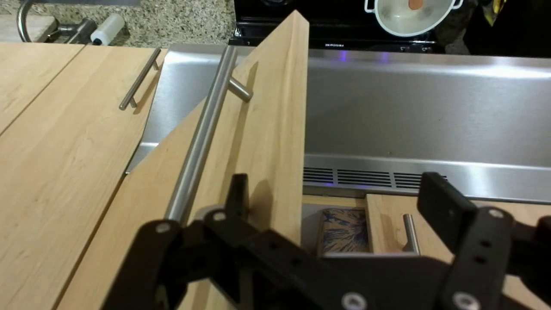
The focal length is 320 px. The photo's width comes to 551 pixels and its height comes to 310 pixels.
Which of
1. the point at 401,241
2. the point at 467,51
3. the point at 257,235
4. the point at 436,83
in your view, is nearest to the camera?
the point at 257,235

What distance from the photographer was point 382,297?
81 mm

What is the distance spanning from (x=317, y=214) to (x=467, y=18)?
113.8 cm

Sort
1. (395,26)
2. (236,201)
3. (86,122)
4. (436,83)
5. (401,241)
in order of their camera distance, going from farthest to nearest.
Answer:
(395,26)
(86,122)
(436,83)
(401,241)
(236,201)

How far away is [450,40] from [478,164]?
3.219ft

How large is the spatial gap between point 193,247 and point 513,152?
0.56 meters

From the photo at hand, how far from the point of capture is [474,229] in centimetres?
10.2

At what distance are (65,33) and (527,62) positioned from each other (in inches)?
60.22

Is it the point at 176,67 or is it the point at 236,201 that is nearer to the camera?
the point at 236,201

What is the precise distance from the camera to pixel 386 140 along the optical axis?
1.644 ft

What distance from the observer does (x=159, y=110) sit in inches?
19.99

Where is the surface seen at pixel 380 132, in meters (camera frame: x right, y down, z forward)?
(0.162, -0.037, 0.496)

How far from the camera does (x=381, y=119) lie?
1.598 ft

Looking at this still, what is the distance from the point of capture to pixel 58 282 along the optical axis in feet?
1.27

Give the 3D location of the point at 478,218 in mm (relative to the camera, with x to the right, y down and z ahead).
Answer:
(73, 23, 114)

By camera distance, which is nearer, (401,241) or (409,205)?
(401,241)

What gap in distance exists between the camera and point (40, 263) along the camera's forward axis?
15.83 inches

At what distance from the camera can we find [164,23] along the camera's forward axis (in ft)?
4.28

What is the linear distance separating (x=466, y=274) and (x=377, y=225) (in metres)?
0.39

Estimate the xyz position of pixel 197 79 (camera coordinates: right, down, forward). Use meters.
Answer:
(-0.121, -0.117, 0.481)

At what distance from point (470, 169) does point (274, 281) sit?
0.52 m

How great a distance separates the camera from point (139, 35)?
4.425 feet

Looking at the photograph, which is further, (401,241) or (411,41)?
(411,41)
